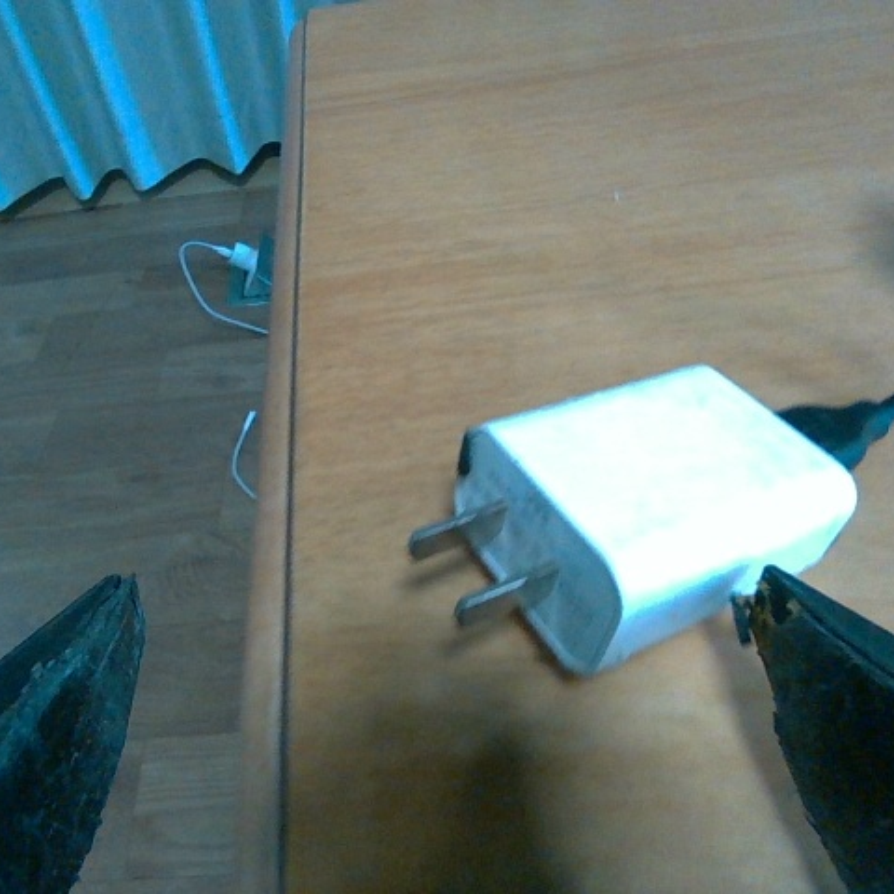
(1) How distant is the white charger at pixel (662, 514) from the gripper fingertips?
[a] 2 cm
[b] 4 cm
Solution: [b] 4 cm
